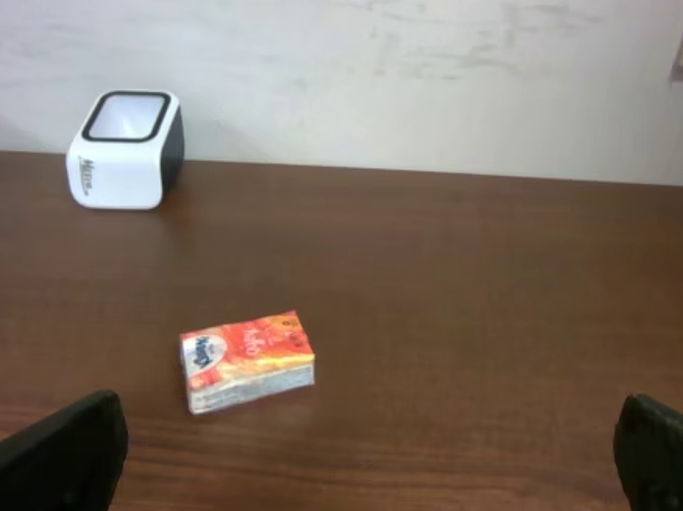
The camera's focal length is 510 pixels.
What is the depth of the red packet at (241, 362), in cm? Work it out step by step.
Actual size ≈ 7.2 cm
Opposite edges: (185, 374), (309, 348)
Size in the image = √((309 − 185)² + (374 − 348)²) = 127 px
Distance from the camera = focal length × actual size / size in the image = 510 × 7.2 / 127 = 28.9 cm
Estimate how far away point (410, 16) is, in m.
0.55
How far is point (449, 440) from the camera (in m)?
0.29
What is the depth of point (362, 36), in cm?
56.2
